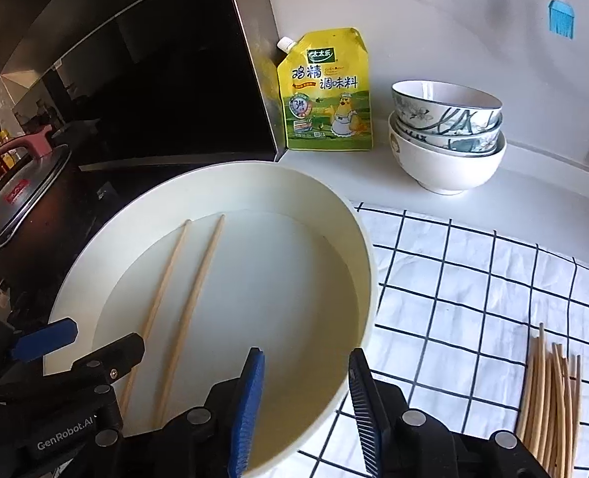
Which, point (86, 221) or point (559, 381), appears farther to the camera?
point (86, 221)

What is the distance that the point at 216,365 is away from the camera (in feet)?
0.713

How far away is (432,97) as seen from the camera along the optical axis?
0.304 m

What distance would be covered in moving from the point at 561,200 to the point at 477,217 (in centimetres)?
15.7

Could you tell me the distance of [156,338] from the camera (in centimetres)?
24.4

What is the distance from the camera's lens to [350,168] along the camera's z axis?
0.394m

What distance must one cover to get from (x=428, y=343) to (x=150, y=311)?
0.250 metres

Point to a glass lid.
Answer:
[24,198]

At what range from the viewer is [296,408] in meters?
0.184

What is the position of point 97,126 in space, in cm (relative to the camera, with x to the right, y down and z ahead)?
(-41.2, -25.7, 52.7)

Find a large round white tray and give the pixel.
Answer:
(363,271)

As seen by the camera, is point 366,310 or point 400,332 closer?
point 366,310

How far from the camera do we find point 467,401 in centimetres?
17.9

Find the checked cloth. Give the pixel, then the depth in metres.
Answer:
(480, 297), 0.232 metres

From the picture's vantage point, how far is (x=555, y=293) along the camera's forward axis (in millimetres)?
212

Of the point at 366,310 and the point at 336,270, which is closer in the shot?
the point at 366,310

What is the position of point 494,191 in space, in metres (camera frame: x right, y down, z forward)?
(0.247, -0.070, 0.325)

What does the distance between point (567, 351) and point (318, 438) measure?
0.230 m

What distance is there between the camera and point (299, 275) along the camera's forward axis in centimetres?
25.9

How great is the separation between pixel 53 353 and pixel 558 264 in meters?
0.471

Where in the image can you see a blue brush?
(560, 16)
